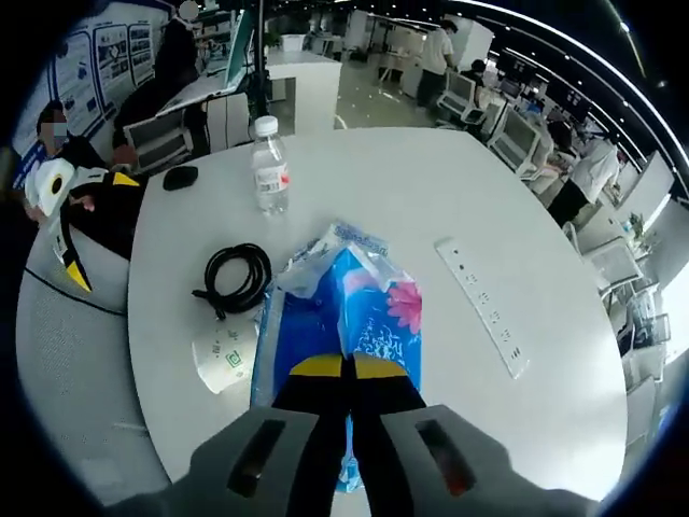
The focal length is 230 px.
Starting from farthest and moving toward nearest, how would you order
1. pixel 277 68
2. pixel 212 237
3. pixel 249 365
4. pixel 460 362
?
pixel 277 68, pixel 212 237, pixel 460 362, pixel 249 365

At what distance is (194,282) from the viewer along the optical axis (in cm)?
30.4

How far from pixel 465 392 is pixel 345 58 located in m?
6.181

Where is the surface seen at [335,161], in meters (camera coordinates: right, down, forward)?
(-0.029, -0.224, 0.512)

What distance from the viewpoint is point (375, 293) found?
5.12 inches

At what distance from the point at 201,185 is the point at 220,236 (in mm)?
172

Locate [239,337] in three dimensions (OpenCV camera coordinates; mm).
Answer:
(-121, 93, 225)

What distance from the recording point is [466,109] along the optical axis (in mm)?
1939

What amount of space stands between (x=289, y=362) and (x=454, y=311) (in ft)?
0.980

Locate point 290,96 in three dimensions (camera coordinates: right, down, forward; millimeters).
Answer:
(-493, -1367, 1579)

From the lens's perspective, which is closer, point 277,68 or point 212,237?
point 212,237

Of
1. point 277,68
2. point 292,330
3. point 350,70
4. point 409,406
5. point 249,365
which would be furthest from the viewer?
point 350,70

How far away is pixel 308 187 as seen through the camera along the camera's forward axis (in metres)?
0.448

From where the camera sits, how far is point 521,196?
58.6 centimetres

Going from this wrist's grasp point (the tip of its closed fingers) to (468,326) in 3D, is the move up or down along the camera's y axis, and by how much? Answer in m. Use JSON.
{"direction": "down", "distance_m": 0.063}

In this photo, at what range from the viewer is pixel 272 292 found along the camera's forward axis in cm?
15.5

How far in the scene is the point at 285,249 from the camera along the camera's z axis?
36.1 cm

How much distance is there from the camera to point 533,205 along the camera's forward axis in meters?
0.577

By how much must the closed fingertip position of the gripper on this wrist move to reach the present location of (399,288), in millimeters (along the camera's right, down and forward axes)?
(22, -35, 12)

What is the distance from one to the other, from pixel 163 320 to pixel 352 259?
331mm

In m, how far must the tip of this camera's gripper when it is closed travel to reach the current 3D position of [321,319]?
0.032

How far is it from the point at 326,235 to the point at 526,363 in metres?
0.445

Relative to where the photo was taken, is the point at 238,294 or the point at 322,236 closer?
the point at 238,294

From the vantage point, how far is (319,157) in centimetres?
51.3

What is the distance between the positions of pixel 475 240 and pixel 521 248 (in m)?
0.161

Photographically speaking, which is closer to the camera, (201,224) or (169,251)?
(169,251)

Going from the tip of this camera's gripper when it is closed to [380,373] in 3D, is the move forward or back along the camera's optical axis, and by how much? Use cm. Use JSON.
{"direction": "back", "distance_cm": 3.4}
